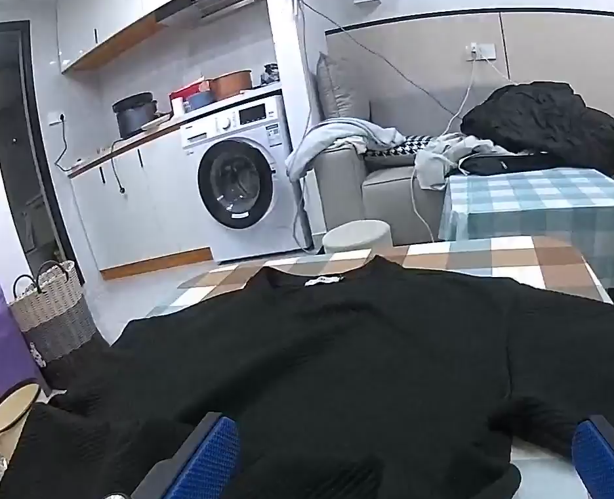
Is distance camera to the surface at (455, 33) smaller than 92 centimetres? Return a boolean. false
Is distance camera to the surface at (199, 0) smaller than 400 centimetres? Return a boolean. true
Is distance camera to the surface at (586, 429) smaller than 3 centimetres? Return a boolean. false
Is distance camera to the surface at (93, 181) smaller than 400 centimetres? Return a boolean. true
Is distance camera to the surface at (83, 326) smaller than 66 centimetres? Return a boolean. false
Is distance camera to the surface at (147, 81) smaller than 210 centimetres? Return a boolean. false
